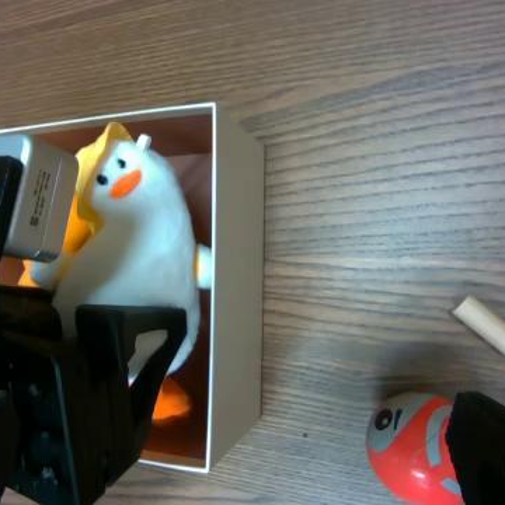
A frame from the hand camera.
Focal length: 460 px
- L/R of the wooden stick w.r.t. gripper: right
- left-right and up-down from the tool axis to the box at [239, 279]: 0.7 centimetres to the right, 5.6 centimetres down
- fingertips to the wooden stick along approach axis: 13.7 centimetres
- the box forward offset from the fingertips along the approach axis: 16.5 centimetres
